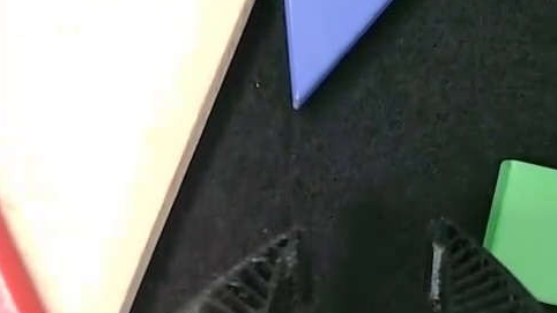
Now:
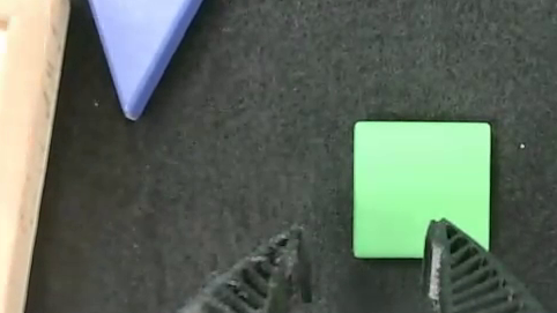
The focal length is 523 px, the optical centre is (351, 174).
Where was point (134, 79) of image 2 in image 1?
[308, 70]
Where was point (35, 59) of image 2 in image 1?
[219, 31]
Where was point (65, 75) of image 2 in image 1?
[235, 51]
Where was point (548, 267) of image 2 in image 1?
out of view
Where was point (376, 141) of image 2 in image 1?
[527, 181]
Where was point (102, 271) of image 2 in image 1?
[230, 249]
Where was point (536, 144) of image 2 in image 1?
out of view
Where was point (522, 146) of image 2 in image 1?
out of view
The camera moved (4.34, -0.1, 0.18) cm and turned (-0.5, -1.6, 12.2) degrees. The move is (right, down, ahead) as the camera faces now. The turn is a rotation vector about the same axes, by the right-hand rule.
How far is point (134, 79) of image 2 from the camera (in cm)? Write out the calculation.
Match in image 1: (308, 70)
Lens distortion: small
Without the rotation = (308, 70) rotated by (0.5, 1.6, -12.2) degrees = (301, 75)
Disparity in x = 301 - 134 = 167 px
Pixels from centre = 301 - 351 = -50 px
Depth = (focal length · move right - pixels from centre · move ahead) / disparity = (523 · 4.34 - (-50) · 0.18) / 167 = (2269.82 - (-9)) / 167 = 2278.82 / 167 = 13.6 cm
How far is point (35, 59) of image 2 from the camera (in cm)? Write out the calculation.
Match in image 1: (219, 31)
Lens distortion: small
Without the rotation = (219, 31) rotated by (0.5, 1.6, -12.2) degrees = (207, 57)
Disparity in x = 207 - 35 = 172 px
Pixels from centre = 207 - 351 = -144 px
Depth = (focal length · move right - pixels from centre · move ahead) / disparity = (523 · 4.34 - (-144) · 0.18) / 172 = (2269.82 - (-25.92)) / 172 = 2295.74 / 172 = 13.3 cm
